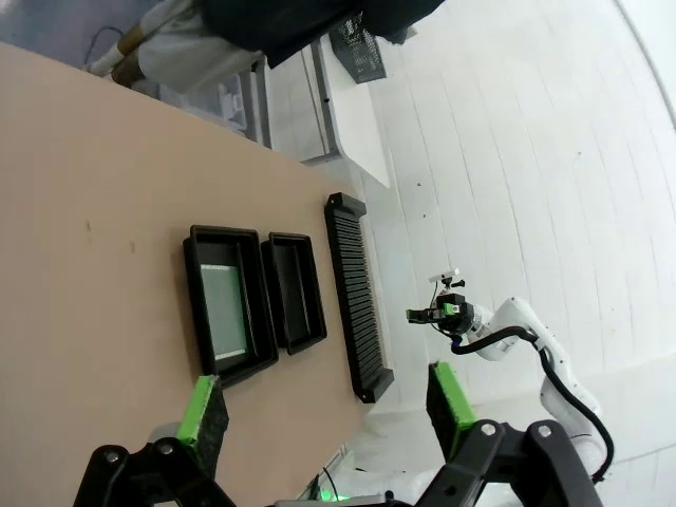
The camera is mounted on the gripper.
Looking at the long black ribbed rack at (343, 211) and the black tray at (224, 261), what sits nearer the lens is the black tray.
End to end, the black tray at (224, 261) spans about 188 mm.
